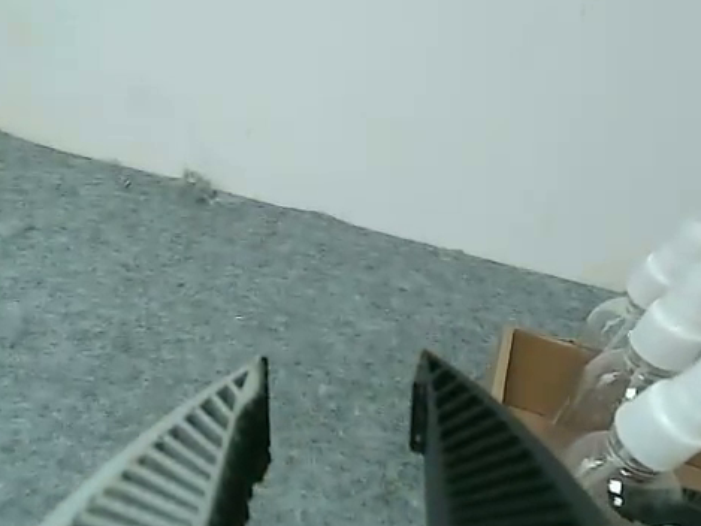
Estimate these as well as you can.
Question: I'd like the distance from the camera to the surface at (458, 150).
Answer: 49.6 cm

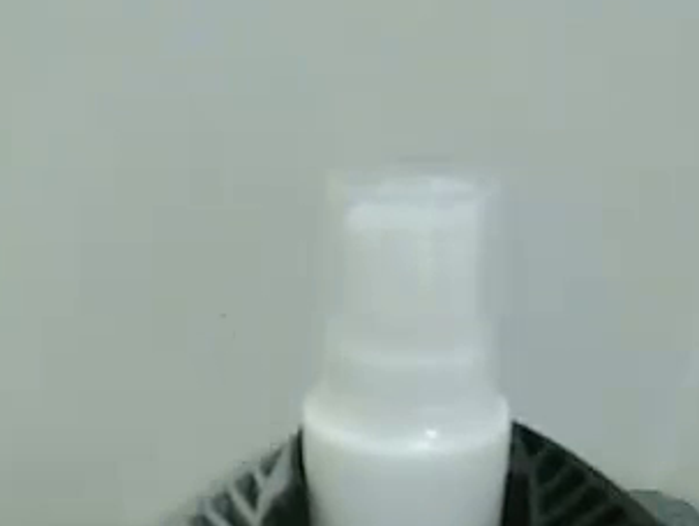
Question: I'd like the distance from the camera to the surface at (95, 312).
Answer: 52.7 cm

